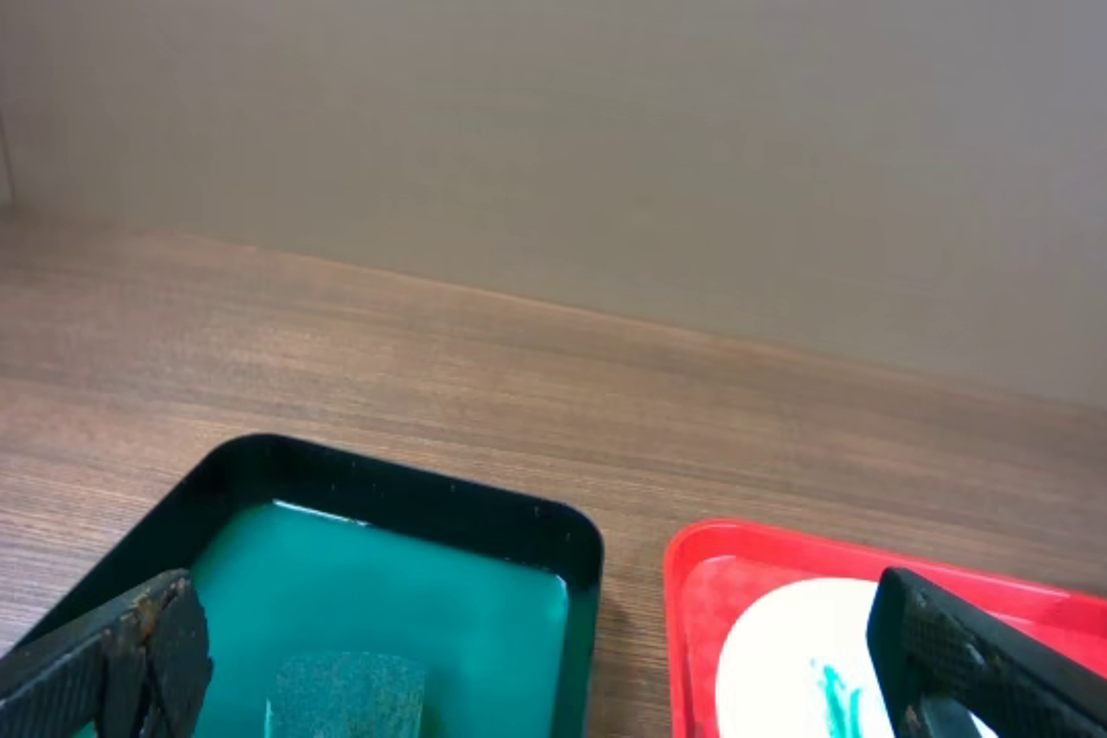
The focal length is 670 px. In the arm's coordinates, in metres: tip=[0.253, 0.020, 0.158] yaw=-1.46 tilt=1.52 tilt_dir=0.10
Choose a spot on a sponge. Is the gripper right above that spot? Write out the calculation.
Sponge: pixel (349, 693)
Going straight down, the gripper lands: below the picture
Error right in the picture ≈ -0.042 m
Error up in the picture ≈ 0.077 m
Picture right, in the arm's axes = (cos(yaw), sin(yaw)) = (cos(-1.46), sin(-1.46)) = (0.111, -0.994)
Picture up, in the arm's axes = (-sin(yaw), cos(yaw)) = (0.994, 0.111)
Move = error right · picture right + error up · picture up = -0.042 · (0.111, -0.994) + 0.077 · (0.994, 0.111) = (0.072, 0.050) m
New position = tip + move = (0.253, 0.020) + (0.072, 0.050) = (0.325, 0.070) m
Distance to move = √(0.072² + 0.050²) = 0.088 m
Lined up (within 0.02 m)? 0.088 ≥ 0.02, so no
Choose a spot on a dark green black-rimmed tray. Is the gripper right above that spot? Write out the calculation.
Dark green black-rimmed tray: pixel (398, 554)
Going straight down, the gripper lands: below the picture
Error right in the picture ≈ -0.040 m
Error up in the picture ≈ 0.171 m
Picture right, in the arm's axes = (cos(yaw), sin(yaw)) = (cos(-1.46), sin(-1.46)) = (0.111, -0.994)
Picture up, in the arm's axes = (-sin(yaw), cos(yaw)) = (0.994, 0.111)
Move = error right · picture right + error up · picture up = -0.040 · (0.111, -0.994) + 0.171 · (0.994, 0.111) = (0.166, 0.059) m
New position = tip + move = (0.253, 0.020) + (0.166, 0.059) = (0.419, 0.079) m
Distance to move = √(0.166² + 0.059²) = 0.176 m
Lined up (within 0.02 m)? 0.176 ≥ 0.02, so no
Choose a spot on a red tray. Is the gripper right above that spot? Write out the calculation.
Red tray: pixel (704, 618)
Going straight down, the gripper lands: below the picture
Error right in the picture ≈ 0.109 m
Error up in the picture ≈ 0.154 m
Picture right, in the arm's axes = (cos(yaw), sin(yaw)) = (cos(-1.46), sin(-1.46)) = (0.111, -0.994)
Picture up, in the arm's axes = (-sin(yaw), cos(yaw)) = (0.994, 0.111)
Move = error right · picture right + error up · picture up = 0.109 · (0.111, -0.994) + 0.154 · (0.994, 0.111) = (0.165, -0.091) m
New position = tip + move = (0.253, 0.020) + (0.165, -0.091) = (0.418, -0.071) m
Distance to move = √(0.165² + (-0.091)²) = 0.188 m
Lined up (within 0.02 m)? 0.188 ≥ 0.02, so no
